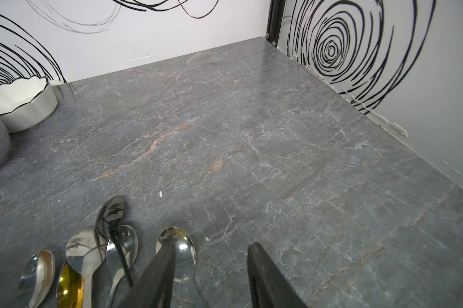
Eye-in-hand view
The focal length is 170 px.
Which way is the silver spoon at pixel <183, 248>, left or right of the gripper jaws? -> The answer is left.
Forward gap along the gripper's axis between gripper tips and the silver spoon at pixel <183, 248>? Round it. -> Looks like 0.06 meters.
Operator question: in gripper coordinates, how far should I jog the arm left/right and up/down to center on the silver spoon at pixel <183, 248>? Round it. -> It's 0.03 meters left and 0.08 meters down.
